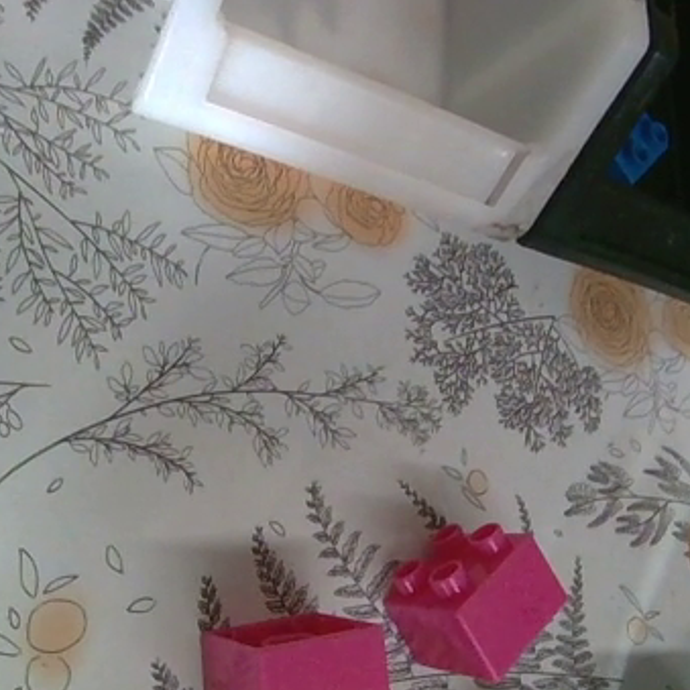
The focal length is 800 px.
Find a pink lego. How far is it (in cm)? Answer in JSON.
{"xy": [471, 607], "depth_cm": 18.7}
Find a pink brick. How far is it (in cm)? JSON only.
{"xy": [304, 668], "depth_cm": 16.5}
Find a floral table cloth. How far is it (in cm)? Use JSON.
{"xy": [163, 383], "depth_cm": 20.3}
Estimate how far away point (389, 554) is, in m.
0.216
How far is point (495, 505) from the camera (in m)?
0.237
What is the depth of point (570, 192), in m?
0.231
